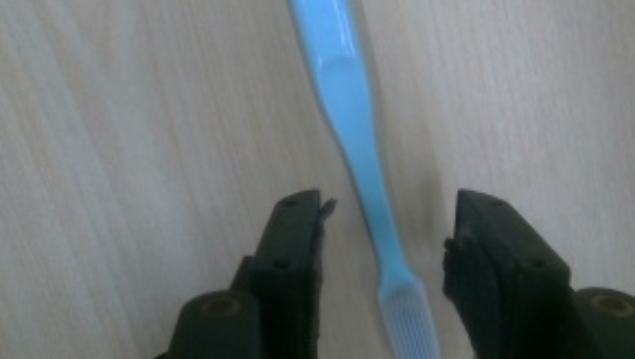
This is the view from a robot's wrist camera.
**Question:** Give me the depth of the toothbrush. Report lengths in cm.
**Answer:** 12.1 cm.

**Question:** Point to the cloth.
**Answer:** Not found.

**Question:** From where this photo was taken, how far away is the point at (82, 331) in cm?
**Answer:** 14.0 cm.

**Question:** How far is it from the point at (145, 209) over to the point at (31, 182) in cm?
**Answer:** 3.1 cm.

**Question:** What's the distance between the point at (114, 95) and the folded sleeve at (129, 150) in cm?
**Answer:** Not in view.

